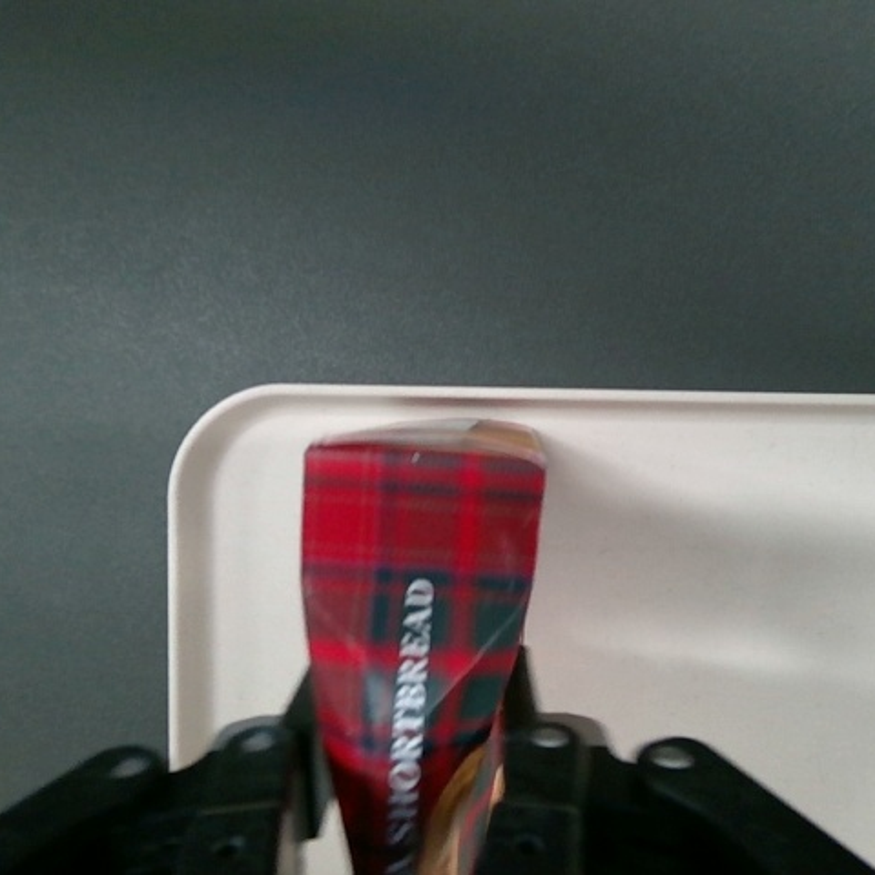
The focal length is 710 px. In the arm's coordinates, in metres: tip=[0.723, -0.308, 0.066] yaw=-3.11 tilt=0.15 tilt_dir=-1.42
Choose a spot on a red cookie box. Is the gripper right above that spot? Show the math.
Red cookie box: at (422, 622)
Where the gripper would land: (413, 673)
Error right in the picture ≈ 0.006 m
Error up in the picture ≈ 0.025 m
Picture right, in the arm's axes = (cos(yaw), sin(yaw)) = (cos(-3.11), sin(-3.11)) = (-1.000, -0.032)
Picture up, in the arm's axes = (-sin(yaw), cos(yaw)) = (0.032, -1.000)
Move = error right * picture right + error up * picture up = 0.006 * (-1.000, -0.032) + 0.025 * (0.032, -1.000) = (-0.005, -0.025) m
New position = tip + move = (0.723, -0.308) + (-0.005, -0.025) = (0.718, -0.333) m
Distance to move = sqrt((-0.005)^2 + (-0.025)^2) = 0.025 m
Lined up (within 0.02 m)? 0.025 >= 0.02, so no
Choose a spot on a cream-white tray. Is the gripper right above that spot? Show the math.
Cream-white tray: at (753, 584)
Where the gripper would land: (413, 673)
Error right in the picture ≈ 0.101 m
Error up in the picture ≈ 0.007 m
Picture right, in the arm's axes = (cos(yaw), sin(yaw)) = (cos(-3.11), sin(-3.11)) = (-1.000, -0.032)
Picture up, in the arm's axes = (-sin(yaw), cos(yaw)) = (0.032, -1.000)
Move = error right * picture right + error up * picture up = 0.101 * (-1.000, -0.032) + 0.007 * (0.032, -1.000) = (-0.101, -0.010) m
New position = tip + move = (0.723, -0.308) + (-0.101, -0.010) = (0.622, -0.318) m
Distance to move = sqrt((-0.101)^2 + (-0.010)^2) = 0.101 m
Lined up (within 0.02 m)? 0.101 >= 0.02, so no
